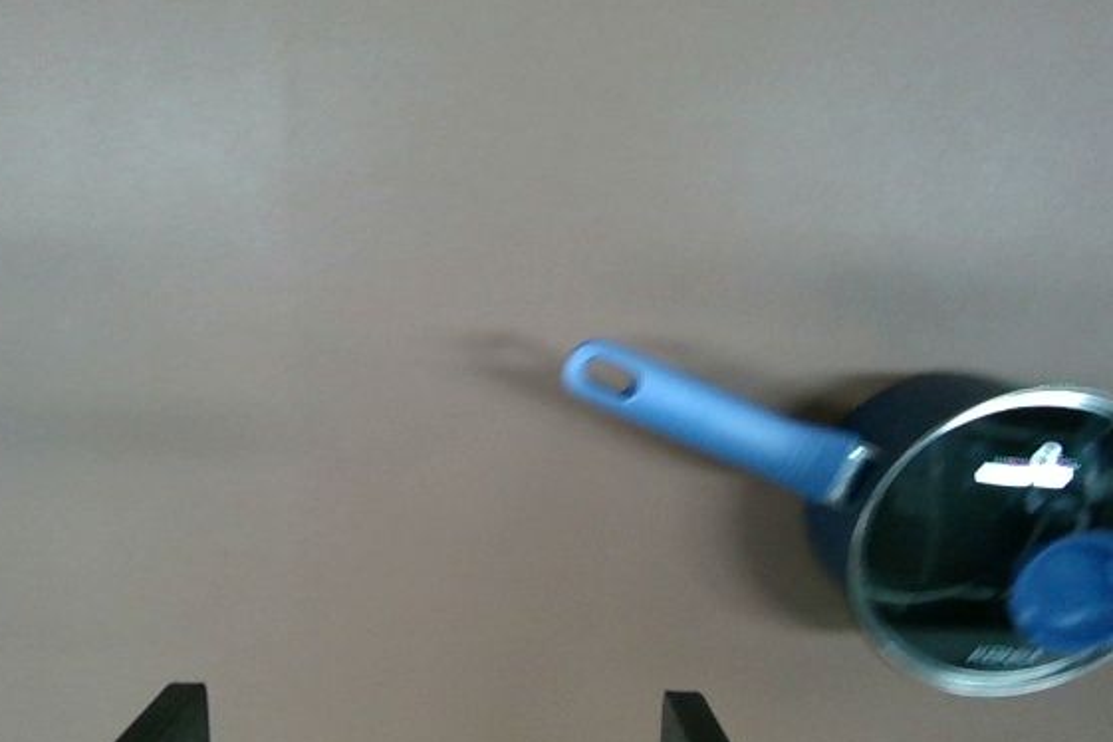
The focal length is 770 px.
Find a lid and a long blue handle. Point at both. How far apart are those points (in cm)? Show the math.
Lid: pixel (969, 518), depth ≈ 40.8 cm
Long blue handle: pixel (810, 459), depth ≈ 38.7 cm
Difference in the image plane ≈ 10.0 cm
Depth difference = 40.8 − 38.7 = 2.1 cm
Straight-line distance = √(difference in the image plane² + depth difference²) = √(10.0² + 2.1²) = 10.2 cm
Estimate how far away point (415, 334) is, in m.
0.464
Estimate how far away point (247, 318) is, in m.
0.465
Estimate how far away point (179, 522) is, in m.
0.506
